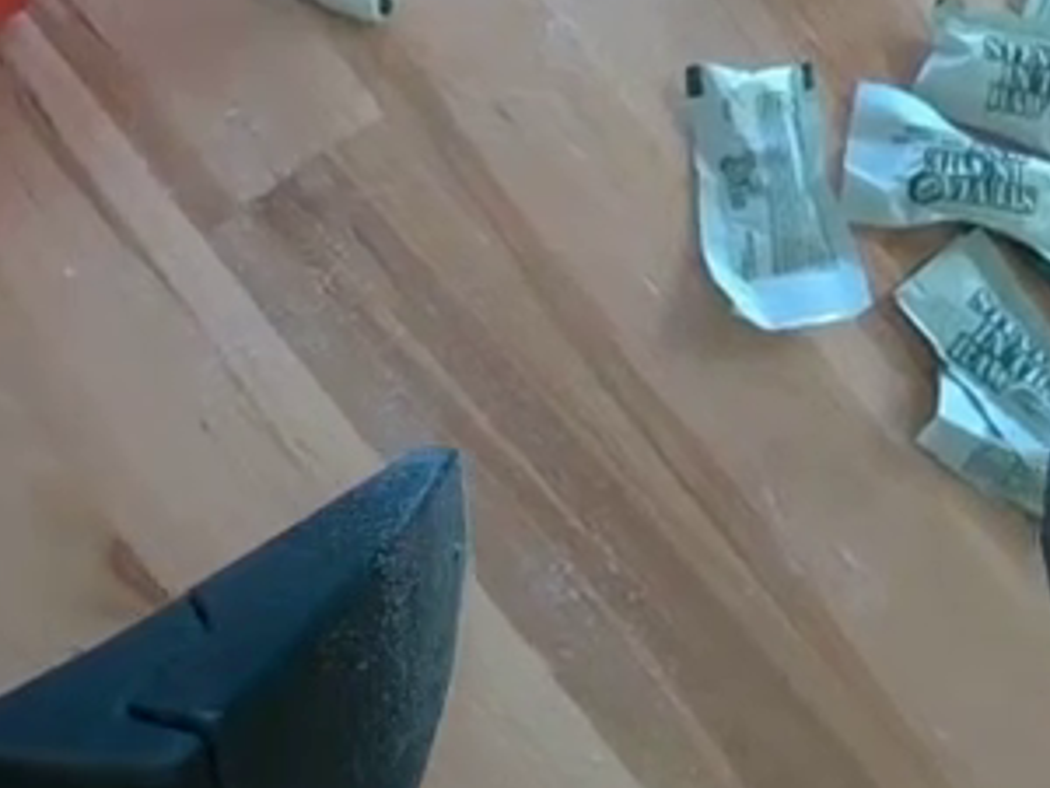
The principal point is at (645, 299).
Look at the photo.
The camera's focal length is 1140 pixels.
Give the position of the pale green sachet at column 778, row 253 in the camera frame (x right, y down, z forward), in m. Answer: 0.026, -0.009, 0.250
